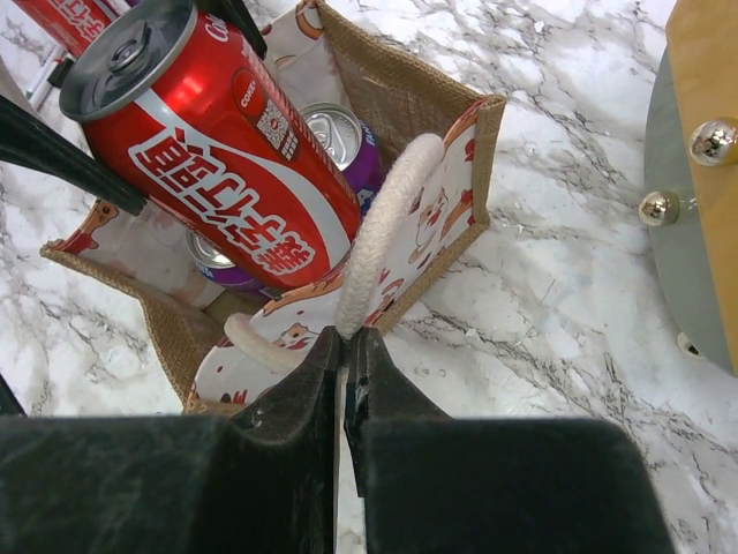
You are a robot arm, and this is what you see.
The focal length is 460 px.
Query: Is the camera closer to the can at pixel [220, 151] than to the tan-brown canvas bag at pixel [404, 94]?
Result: Yep
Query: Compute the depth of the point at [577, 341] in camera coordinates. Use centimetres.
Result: 32.4 cm
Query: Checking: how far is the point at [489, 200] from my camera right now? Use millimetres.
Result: 365 mm
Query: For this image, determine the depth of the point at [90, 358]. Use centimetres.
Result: 39.2 cm
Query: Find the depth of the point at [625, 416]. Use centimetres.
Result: 30.5 cm
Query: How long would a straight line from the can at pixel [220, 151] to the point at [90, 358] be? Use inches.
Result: 13.2 in
